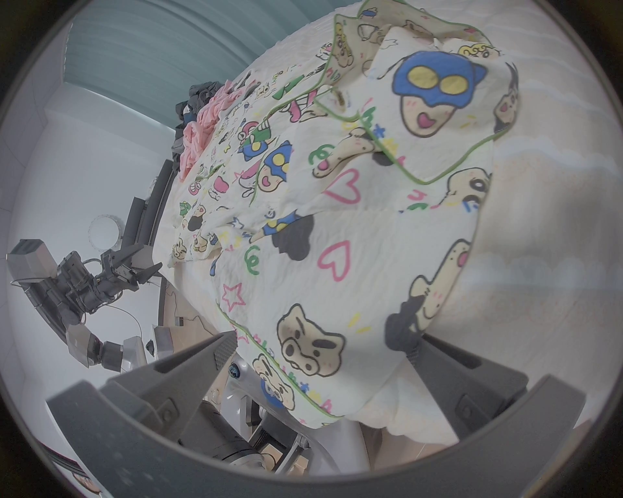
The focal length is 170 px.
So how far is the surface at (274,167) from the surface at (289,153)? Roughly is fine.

2 centimeters.

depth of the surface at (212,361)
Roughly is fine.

6 centimeters.

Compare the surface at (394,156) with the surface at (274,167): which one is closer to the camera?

The surface at (394,156).

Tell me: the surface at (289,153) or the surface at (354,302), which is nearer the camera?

The surface at (354,302).

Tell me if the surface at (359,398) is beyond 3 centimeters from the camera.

Yes.

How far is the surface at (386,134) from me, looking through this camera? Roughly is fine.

8 centimeters.

